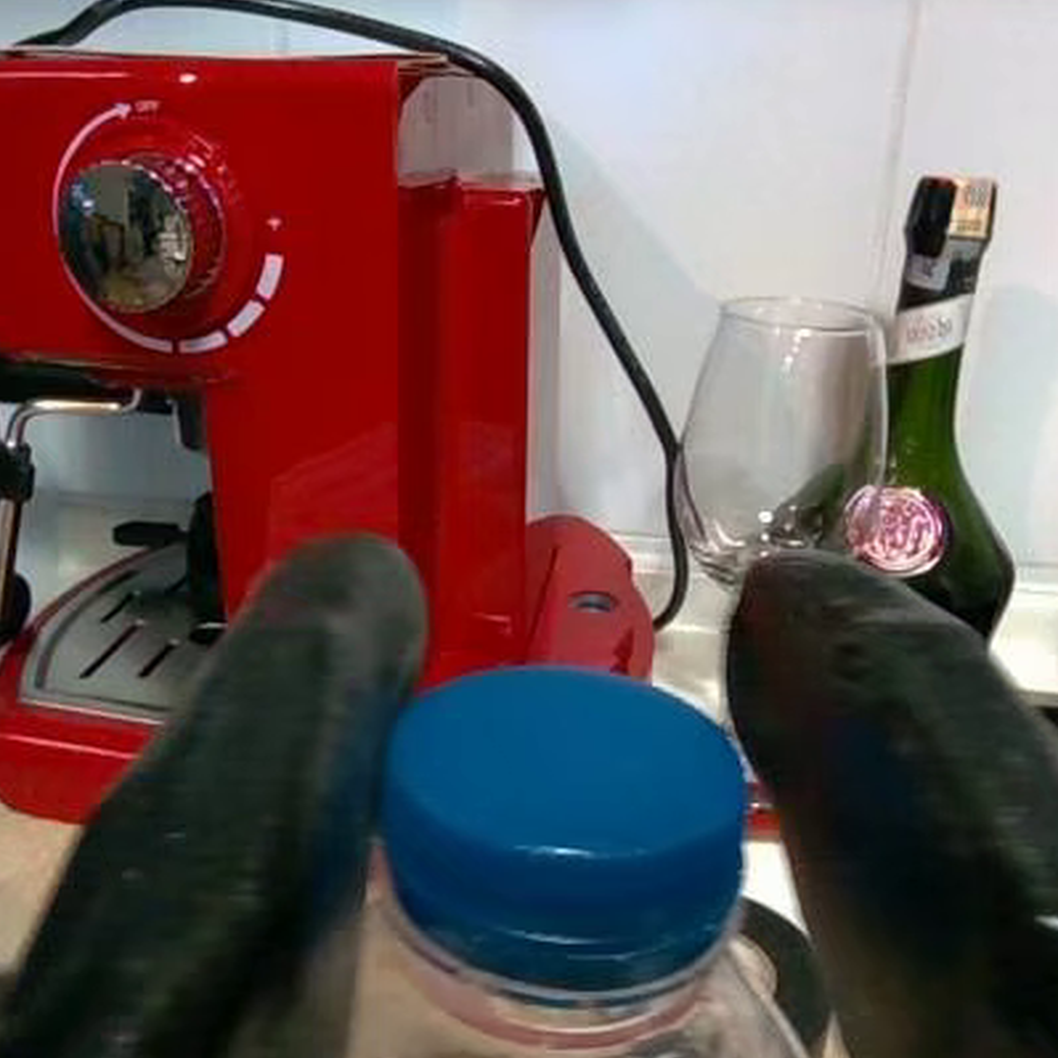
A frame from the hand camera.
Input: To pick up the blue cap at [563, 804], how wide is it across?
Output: about 2.7 cm
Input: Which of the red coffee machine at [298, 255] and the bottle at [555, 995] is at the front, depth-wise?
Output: the bottle
